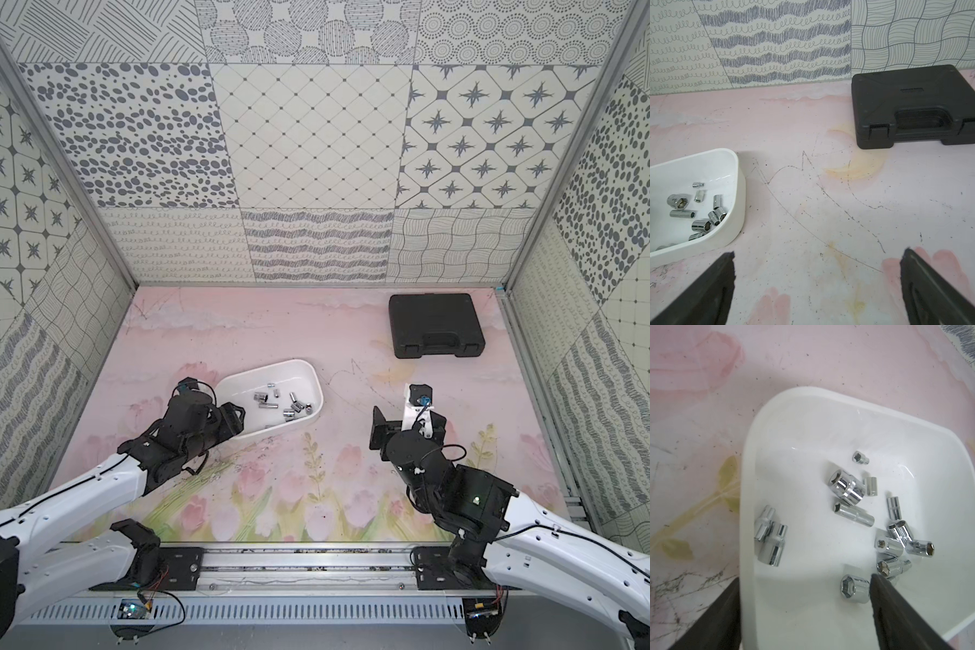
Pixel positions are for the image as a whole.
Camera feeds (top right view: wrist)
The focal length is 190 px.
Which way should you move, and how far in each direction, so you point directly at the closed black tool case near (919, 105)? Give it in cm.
Right 19.6 cm / up 0.4 cm.
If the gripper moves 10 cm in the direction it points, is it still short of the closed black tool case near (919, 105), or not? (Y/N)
Y.
